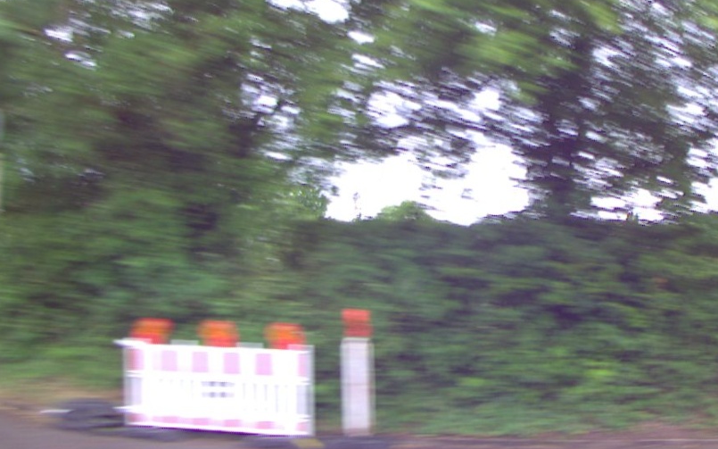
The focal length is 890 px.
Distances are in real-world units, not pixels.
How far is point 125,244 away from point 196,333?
1.76 m

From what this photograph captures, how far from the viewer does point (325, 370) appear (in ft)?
35.0

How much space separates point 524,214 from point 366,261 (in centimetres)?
205

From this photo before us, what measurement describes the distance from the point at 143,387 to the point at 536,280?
5318 mm

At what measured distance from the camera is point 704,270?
388 inches

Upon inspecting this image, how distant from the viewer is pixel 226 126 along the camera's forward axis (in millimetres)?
13933

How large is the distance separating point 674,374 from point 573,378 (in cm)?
116

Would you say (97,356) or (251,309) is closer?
(251,309)

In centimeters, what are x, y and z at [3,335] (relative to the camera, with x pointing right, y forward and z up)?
(-528, 1364, -162)

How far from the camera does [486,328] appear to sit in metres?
10.5

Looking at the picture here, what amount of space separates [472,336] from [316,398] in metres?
1.98

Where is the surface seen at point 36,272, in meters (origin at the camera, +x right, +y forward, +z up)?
(-4.49, 12.86, -0.68)

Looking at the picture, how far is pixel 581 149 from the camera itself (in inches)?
451

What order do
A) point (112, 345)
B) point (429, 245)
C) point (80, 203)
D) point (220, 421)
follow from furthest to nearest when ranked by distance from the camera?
point (80, 203) → point (112, 345) → point (429, 245) → point (220, 421)

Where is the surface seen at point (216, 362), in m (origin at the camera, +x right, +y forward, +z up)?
(-1.61, 10.12, -1.51)

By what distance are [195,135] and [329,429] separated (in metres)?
4.10

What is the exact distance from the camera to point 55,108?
40.7 feet

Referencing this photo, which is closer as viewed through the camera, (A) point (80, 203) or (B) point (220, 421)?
(B) point (220, 421)

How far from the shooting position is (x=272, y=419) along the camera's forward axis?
9.87 meters

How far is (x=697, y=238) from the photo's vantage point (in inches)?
401

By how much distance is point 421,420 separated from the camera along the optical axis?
1012 cm

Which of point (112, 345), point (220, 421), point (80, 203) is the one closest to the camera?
point (220, 421)

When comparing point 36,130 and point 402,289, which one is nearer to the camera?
point 402,289
